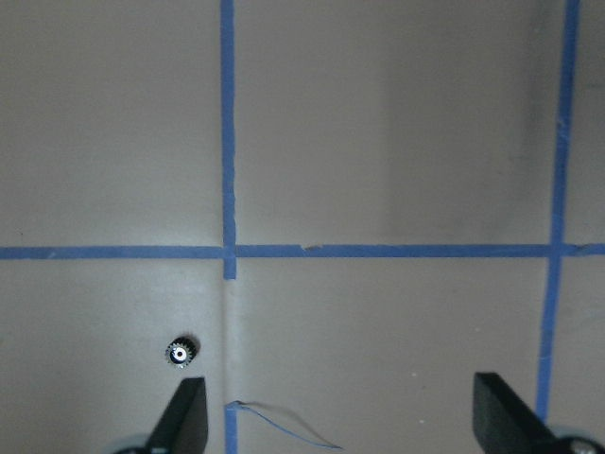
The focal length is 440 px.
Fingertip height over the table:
18.0 centimetres.
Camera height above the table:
33.2 centimetres.
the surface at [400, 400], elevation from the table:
0.0 centimetres.
